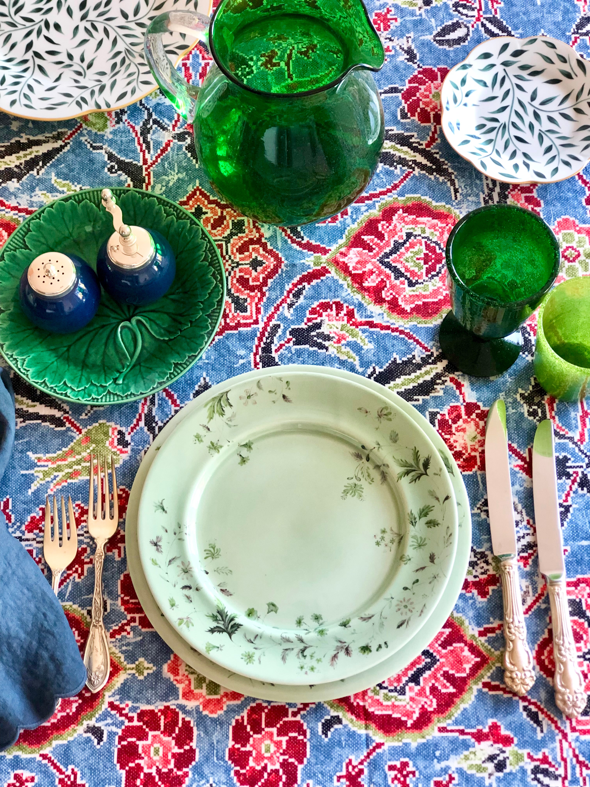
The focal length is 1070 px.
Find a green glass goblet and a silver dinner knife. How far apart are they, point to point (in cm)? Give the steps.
Green glass goblet: at (495, 285), depth: about 88.7 cm
Silver dinner knife: at (506, 550), depth: about 83.9 cm
Difference across the image: about 21.2 cm
Depth difference = 88.7 - 83.9 = 4.8 cm
Total distance = sqrt(difference across the image^2 + depth difference^2) = sqrt(21.2^2 + 4.8^2) = 21.7 cm
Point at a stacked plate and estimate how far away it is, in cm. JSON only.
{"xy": [298, 533], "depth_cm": 84.0}
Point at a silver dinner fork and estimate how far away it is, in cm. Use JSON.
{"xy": [101, 537], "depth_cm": 85.2}
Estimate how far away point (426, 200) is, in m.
0.948
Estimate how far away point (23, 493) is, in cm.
88.0
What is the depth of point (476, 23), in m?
1.002
